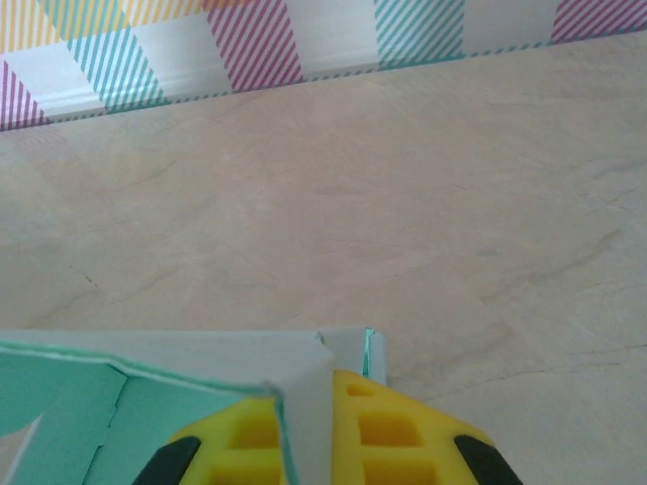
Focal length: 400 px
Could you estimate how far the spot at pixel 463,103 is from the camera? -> about 34.6 cm
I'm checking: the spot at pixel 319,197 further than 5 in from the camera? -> yes
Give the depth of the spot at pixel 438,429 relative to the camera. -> about 6.5 cm
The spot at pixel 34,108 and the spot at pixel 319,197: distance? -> about 44.8 cm
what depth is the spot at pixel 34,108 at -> about 51.1 cm
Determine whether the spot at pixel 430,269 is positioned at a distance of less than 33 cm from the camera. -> yes
